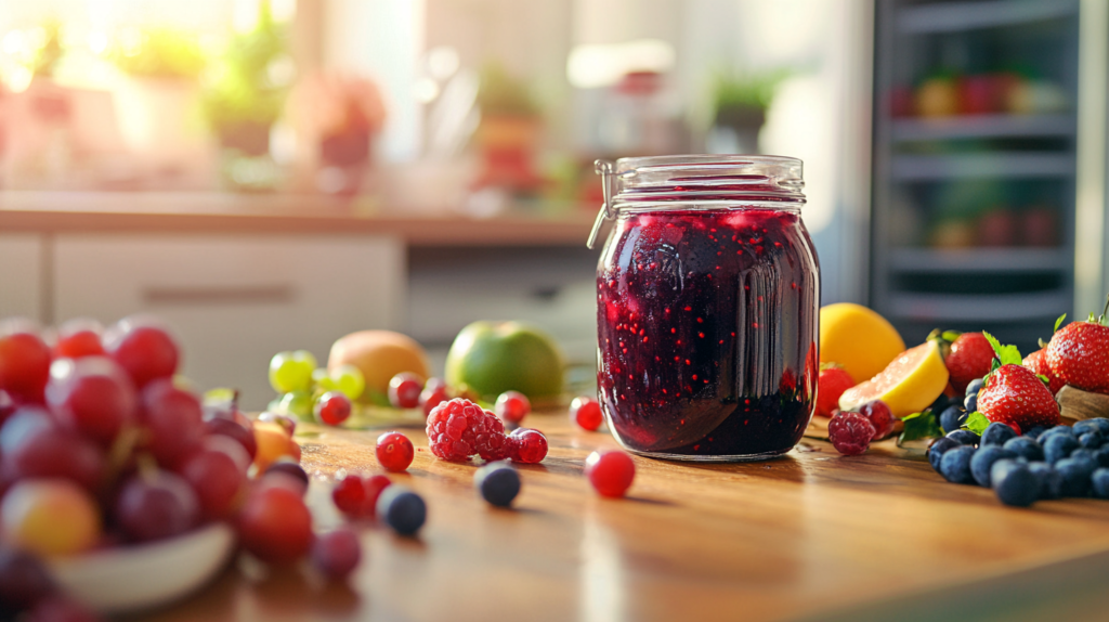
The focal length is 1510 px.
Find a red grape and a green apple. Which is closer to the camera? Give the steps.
Red grape: at (91, 397), depth: about 42.1 cm
Green apple: at (506, 361), depth: about 79.8 cm
Compare the depths: 42.1 < 79.8
Closer: red grape
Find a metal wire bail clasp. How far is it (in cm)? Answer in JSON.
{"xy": [608, 198], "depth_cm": 63.2}
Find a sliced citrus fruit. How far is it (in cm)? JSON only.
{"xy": [903, 383], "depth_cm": 63.7}
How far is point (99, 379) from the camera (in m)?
0.423
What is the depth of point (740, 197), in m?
0.599
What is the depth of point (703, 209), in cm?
59.5
